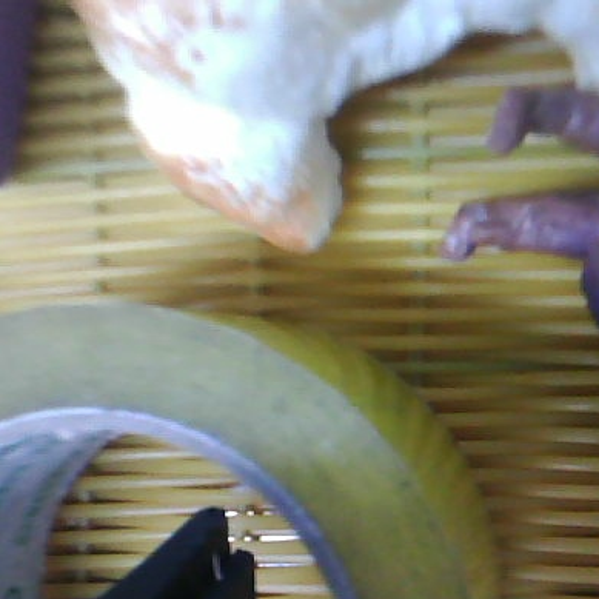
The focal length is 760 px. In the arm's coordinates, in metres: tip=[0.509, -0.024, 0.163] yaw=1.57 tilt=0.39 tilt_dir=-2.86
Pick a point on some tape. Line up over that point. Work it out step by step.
Tape: at (310, 422)
Spot straight below the gripper: (432, 559)
Error right in the image ≈ -0.013 m
Error up in the image ≈ 0.022 m
Image right, in the arm's axes = (cos(yaw), sin(yaw)) = (cos(1.57), sin(1.57)) = (0.001, 1.000)
Image up, in the arm's axes = (-sin(yaw), cos(yaw)) = (-1.000, 0.001)
Move = error right × image right + error up × image up = -0.013 × (0.001, 1.000) + 0.022 × (-1.000, 0.001) = (-0.022, -0.013) m
Goal = tip + move = (0.509, -0.024) + (-0.022, -0.013) = (0.487, -0.037) m
Distance to move = √((-0.022)² + (-0.013)²) = 0.026 m
Lined up before the move (within 0.02 m)? 0.026 ≥ 0.02, so no
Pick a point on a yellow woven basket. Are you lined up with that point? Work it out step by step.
Yellow woven basket: at (495, 334)
Spot straight below the gripper: (432, 559)
Error right in the image ≈ 0.010 m
Error up in the image ≈ 0.035 m
Image right, in the arm's axes = (cos(yaw), sin(yaw)) = (cos(1.57), sin(1.57)) = (0.001, 1.000)
Image up, in the arm's axes = (-sin(yaw), cos(yaw)) = (-1.000, 0.001)
Move = error right × image right + error up × image up = 0.010 × (0.001, 1.000) + 0.035 × (-1.000, 0.001) = (-0.035, 0.010) m
Goal = tip + move = (0.509, -0.024) + (-0.035, 0.010) = (0.474, -0.014) m
Distance to move = √((-0.035)² + 0.010²) = 0.036 m
Lined up (within 0.02 m)? 0.036 ≥ 0.02, so no
